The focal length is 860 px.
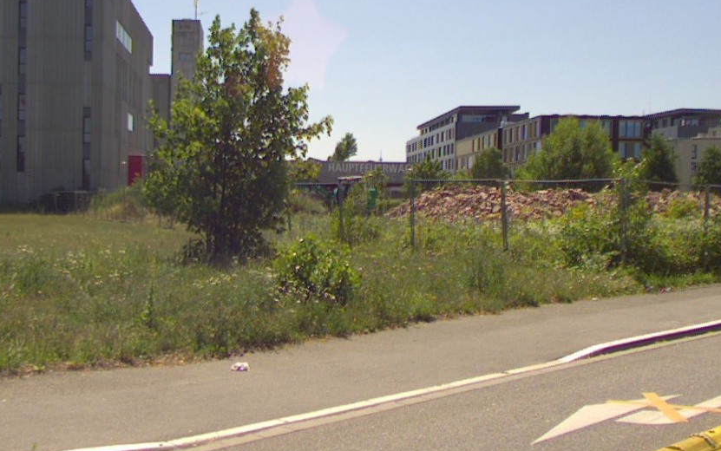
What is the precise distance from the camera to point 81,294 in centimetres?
1167

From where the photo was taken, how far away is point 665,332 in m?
10.8

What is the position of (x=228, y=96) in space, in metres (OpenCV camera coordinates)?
(-2.66, -2.49, 17.01)

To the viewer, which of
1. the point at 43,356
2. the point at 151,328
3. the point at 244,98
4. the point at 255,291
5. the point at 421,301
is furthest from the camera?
the point at 244,98

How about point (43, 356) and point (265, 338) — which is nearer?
point (43, 356)

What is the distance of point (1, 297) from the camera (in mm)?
10254

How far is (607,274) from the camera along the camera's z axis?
1547cm

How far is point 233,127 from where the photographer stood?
748 inches

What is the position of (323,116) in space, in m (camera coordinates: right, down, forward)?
(-0.82, -2.22, 18.31)

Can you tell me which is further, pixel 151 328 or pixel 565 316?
pixel 565 316

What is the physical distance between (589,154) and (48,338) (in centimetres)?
6991

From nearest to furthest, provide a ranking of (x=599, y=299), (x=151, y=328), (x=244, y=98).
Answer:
(x=151, y=328), (x=599, y=299), (x=244, y=98)

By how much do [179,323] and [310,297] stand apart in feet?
5.60

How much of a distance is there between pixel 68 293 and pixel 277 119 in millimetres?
9196

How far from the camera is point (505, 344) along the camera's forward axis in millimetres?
9699

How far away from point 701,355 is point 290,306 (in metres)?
4.28

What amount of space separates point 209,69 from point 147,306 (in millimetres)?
10170

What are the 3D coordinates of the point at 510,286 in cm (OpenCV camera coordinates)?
(217, 86, 1324)

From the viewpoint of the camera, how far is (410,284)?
12.7m

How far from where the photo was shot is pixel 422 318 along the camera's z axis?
1114cm

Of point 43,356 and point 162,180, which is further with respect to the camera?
point 162,180

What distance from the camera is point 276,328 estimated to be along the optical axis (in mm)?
9089

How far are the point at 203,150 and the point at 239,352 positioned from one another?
10567 mm
